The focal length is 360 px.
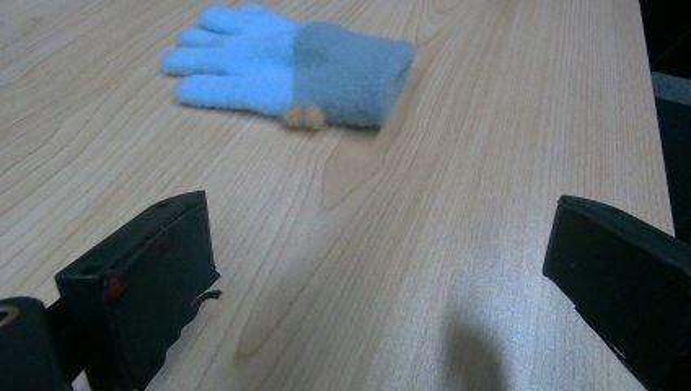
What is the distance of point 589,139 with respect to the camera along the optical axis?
0.167 meters

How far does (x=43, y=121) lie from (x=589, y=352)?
0.775ft

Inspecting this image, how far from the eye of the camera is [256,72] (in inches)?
6.82

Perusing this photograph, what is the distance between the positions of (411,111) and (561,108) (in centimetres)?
7.8

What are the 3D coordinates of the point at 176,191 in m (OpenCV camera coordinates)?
(-0.067, -0.002, 0.140)

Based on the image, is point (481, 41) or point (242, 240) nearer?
point (242, 240)

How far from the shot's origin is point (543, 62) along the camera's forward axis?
8.07 inches

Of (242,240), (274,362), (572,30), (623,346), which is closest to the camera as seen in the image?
(623,346)

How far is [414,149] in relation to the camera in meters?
0.158

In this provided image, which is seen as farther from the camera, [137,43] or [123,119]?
[137,43]

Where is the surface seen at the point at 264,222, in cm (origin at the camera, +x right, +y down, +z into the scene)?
(-3.0, 1.0, 13.3)

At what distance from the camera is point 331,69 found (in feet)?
0.541

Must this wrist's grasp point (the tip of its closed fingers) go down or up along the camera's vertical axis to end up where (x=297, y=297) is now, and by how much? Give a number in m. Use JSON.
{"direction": "down", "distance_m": 0.026}

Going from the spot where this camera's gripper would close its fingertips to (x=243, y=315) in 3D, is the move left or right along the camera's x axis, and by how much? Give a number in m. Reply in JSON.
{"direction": "left", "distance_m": 0.042}

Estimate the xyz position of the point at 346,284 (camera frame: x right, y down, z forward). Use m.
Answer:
(0.000, 0.030, 0.119)

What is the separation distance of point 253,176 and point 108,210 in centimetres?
5.5

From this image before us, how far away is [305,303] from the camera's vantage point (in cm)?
11.4

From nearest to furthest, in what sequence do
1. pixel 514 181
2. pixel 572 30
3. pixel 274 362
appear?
pixel 274 362 → pixel 514 181 → pixel 572 30

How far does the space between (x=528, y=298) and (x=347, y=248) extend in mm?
63

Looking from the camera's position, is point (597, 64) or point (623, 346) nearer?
point (623, 346)

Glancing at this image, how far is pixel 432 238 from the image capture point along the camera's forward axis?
0.131 metres

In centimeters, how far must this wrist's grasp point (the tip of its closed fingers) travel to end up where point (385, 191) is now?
3.2

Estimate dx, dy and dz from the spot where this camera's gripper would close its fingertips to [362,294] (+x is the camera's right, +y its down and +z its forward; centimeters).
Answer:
(-0.4, 2.5, 0.3)

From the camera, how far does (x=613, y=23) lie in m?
0.237

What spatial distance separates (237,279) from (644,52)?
0.267m

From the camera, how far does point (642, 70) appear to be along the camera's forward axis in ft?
0.667

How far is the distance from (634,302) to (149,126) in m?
0.182
